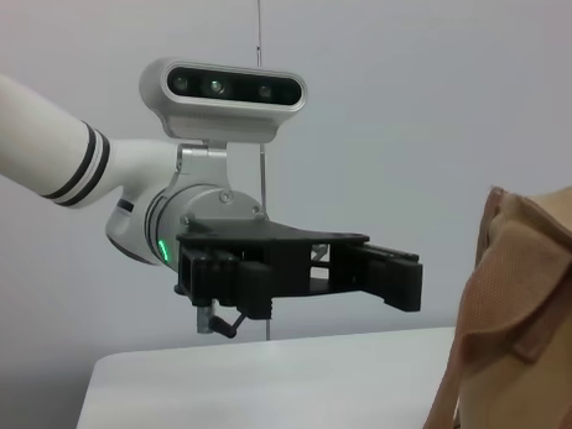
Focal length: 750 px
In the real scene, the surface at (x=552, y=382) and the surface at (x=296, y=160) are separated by 52.6 cm, point to point.
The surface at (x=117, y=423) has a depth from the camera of 69.3 cm.
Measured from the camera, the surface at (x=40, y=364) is 84.7 cm away.
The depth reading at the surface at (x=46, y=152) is 49.0 cm.
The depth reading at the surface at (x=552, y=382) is 36.6 cm.
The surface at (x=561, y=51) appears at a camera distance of 86.7 cm.
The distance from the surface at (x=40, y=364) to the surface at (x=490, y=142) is 57.3 cm.
